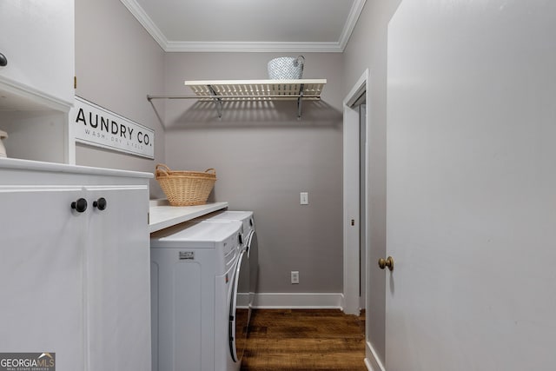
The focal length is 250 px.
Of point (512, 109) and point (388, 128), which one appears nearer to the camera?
point (512, 109)

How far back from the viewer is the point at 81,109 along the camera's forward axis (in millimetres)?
1403

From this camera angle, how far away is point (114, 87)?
1.69 m

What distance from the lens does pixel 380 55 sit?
4.64ft

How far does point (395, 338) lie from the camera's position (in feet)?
3.21

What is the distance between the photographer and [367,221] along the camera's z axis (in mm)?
1661

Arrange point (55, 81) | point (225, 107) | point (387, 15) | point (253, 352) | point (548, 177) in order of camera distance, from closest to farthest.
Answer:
point (548, 177) → point (55, 81) → point (387, 15) → point (253, 352) → point (225, 107)

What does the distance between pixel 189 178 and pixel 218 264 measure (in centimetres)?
102

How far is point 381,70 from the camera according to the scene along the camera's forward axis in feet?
4.61

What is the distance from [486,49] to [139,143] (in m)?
2.09

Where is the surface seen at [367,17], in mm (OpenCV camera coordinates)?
(587, -1095, 1643)

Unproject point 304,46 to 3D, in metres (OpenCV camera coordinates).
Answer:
(0.25, -1.30, 2.35)

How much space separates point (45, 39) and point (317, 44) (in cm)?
208

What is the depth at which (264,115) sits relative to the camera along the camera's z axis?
94.7 inches

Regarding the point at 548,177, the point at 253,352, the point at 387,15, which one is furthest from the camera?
the point at 253,352

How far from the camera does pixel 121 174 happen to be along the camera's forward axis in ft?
2.59

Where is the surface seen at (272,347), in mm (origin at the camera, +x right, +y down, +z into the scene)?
(-41, 1161, 1808)

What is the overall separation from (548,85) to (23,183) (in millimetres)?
958

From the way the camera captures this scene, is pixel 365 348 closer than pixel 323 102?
Yes

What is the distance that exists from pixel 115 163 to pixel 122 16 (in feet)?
3.38

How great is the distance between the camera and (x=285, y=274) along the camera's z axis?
8.00ft

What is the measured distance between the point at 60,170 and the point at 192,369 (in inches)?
37.8

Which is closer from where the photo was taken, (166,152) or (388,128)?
(388,128)
